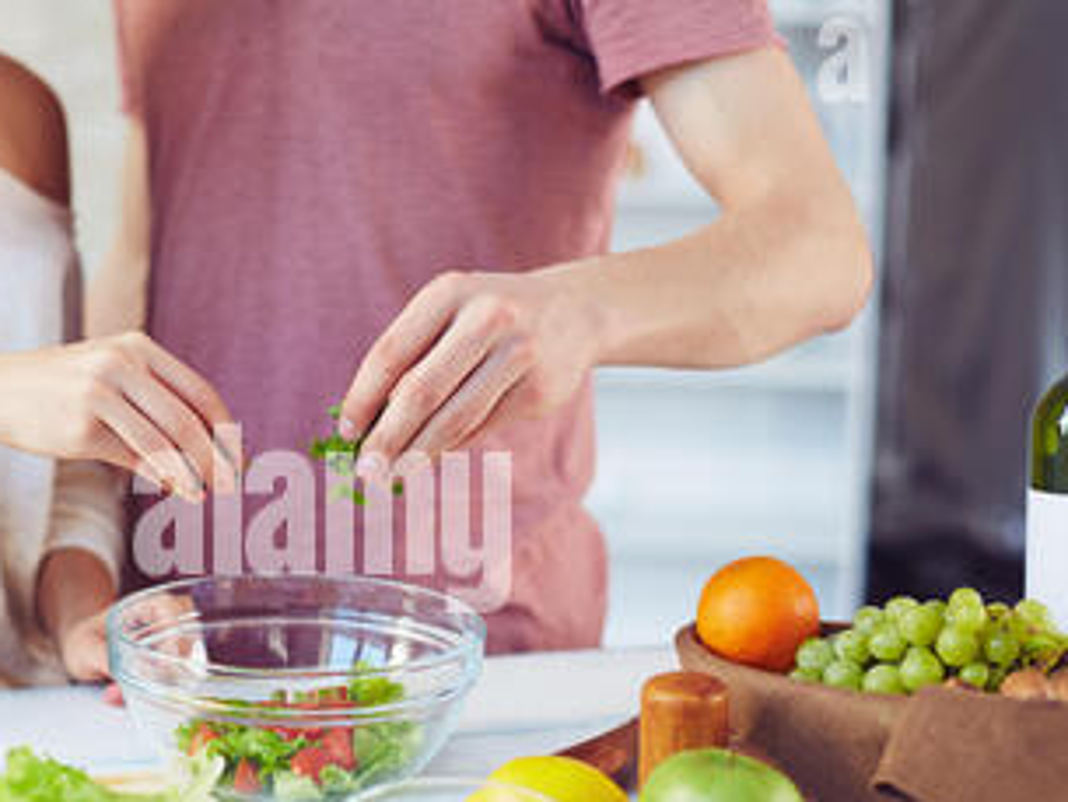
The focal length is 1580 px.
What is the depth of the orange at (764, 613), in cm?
119.9
